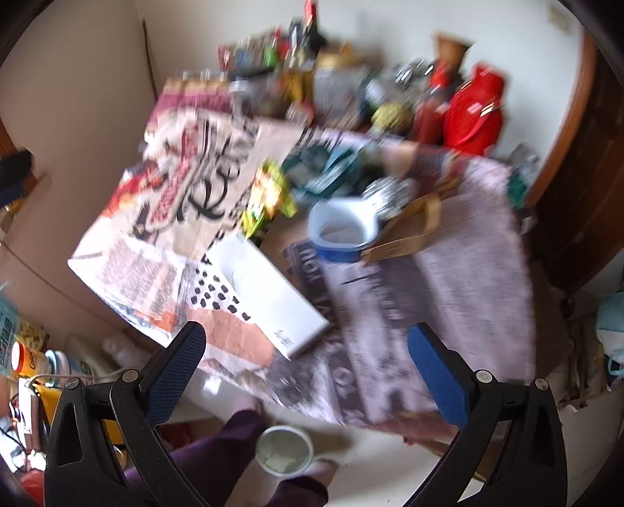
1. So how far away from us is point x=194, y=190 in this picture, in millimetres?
374 millimetres
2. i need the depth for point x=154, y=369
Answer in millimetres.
68 millimetres
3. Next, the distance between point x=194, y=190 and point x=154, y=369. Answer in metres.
0.369 metres
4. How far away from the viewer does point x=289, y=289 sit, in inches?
9.2 inches
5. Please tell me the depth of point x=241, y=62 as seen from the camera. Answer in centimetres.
59.1 centimetres
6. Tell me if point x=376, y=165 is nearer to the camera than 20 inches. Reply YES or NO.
YES
